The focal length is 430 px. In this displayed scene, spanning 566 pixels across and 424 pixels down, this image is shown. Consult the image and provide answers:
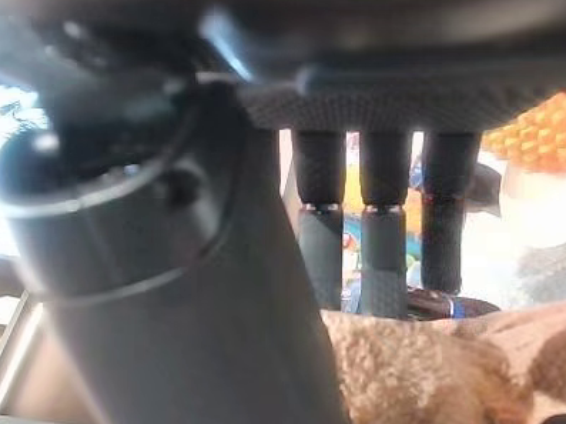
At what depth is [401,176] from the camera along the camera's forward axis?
152 millimetres

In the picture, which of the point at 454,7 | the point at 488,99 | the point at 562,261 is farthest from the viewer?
the point at 562,261

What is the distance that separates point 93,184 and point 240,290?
0.082 ft

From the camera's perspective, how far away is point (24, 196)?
0.059 meters

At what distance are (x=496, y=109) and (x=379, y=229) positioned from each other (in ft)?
0.287

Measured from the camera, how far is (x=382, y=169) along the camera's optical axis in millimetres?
149

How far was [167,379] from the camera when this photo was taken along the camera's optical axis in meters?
0.069

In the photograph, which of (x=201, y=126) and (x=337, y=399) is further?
(x=337, y=399)

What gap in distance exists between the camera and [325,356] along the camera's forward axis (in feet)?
0.275

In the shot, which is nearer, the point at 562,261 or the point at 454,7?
the point at 454,7

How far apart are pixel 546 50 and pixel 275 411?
0.071 meters

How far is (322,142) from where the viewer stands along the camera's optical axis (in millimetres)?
137

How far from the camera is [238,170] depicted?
66mm

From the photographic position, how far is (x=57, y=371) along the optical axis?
143.1 centimetres

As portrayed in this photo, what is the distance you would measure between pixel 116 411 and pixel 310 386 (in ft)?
0.107

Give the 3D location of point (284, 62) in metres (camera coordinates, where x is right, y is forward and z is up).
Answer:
(0.000, 0.059, 0.020)

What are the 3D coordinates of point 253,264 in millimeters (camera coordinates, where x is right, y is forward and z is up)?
(-5, 69, -8)

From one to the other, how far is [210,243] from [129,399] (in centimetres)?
3.1

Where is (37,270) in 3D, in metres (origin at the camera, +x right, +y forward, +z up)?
(-0.034, 0.066, -0.008)

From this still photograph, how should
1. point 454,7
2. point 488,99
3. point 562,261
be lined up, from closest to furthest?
point 454,7
point 488,99
point 562,261

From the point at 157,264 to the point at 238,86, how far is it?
0.089 feet

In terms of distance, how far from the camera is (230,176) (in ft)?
0.213
